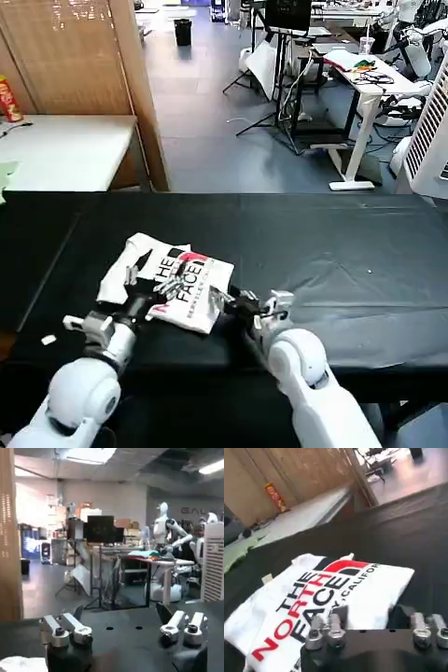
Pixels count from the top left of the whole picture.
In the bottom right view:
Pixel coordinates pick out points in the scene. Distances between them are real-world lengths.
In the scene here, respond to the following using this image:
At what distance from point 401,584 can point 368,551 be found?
0.511 feet

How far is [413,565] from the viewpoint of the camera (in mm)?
284

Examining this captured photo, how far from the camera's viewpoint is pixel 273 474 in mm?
1569

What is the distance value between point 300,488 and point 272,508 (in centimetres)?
37.1

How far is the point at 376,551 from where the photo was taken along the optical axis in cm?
37.7

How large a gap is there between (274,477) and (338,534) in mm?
1250

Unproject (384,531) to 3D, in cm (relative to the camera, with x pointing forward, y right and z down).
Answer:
(42.7, 10.7, -6.2)

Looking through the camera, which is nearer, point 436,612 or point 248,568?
point 436,612

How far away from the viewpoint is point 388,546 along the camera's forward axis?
1.218 ft

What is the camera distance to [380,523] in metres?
0.470

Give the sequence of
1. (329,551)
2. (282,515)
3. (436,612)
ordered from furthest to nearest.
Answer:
1. (282,515)
2. (329,551)
3. (436,612)

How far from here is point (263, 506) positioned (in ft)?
5.740

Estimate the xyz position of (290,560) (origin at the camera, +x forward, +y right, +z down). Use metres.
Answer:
(0.592, -0.127, 0.001)

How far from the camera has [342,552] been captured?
1.491 ft

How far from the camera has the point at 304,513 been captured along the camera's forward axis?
44.13 inches

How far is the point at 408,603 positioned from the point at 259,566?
57.3cm

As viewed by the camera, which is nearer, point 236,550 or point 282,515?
point 236,550
